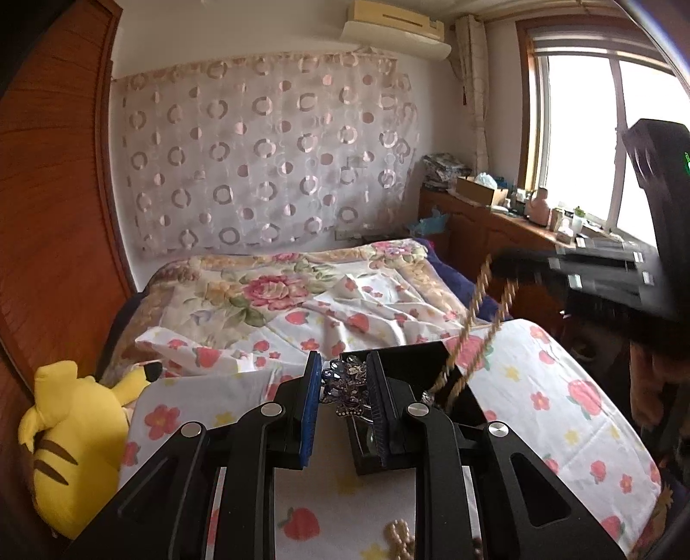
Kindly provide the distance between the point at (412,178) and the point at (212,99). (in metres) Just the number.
1.69
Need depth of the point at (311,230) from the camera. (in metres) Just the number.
2.03
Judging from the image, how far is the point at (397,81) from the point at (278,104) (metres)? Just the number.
0.95
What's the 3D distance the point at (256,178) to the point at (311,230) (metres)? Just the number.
0.59
